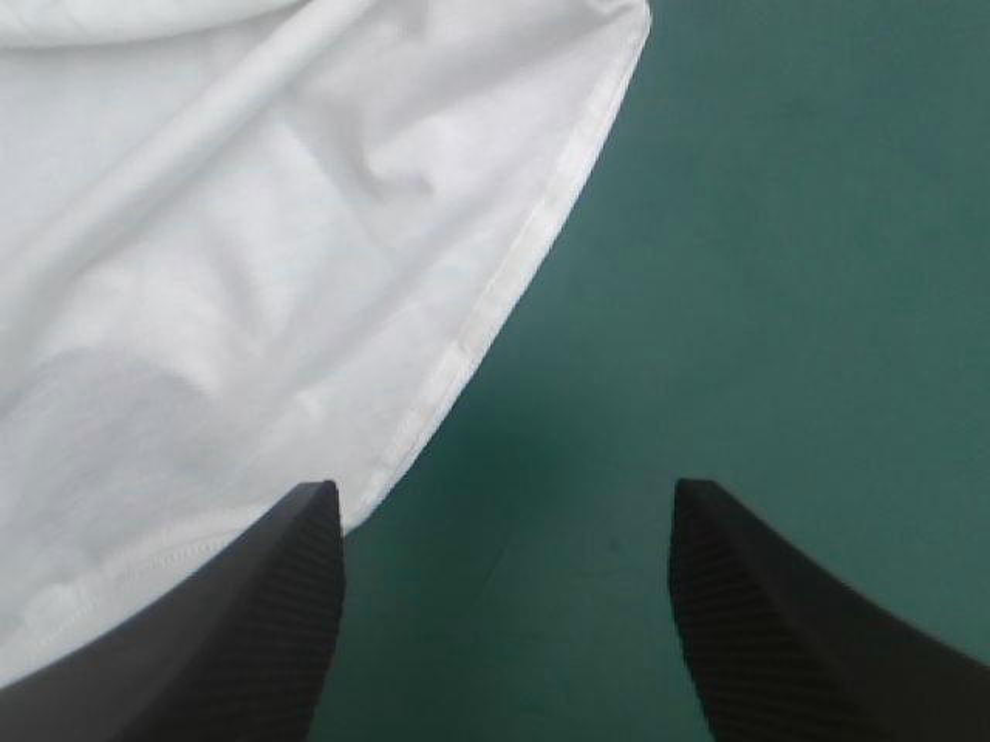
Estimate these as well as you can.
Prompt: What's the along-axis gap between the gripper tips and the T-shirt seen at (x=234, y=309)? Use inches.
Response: 4.6 inches

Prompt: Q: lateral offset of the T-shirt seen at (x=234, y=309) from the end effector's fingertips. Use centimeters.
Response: left 8.0 centimeters

